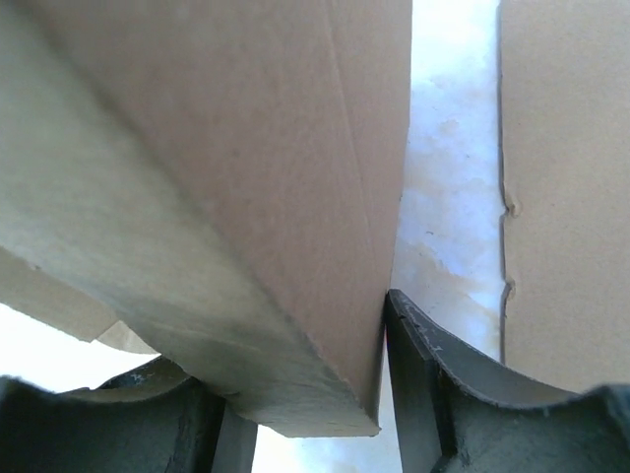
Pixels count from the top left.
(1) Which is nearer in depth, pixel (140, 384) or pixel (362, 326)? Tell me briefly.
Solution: Closer: pixel (140, 384)
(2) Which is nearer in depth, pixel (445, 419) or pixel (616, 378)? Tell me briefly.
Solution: Closer: pixel (445, 419)
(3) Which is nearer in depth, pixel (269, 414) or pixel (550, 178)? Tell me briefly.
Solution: Closer: pixel (269, 414)
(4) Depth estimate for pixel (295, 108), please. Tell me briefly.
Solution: 6.3 centimeters from the camera.
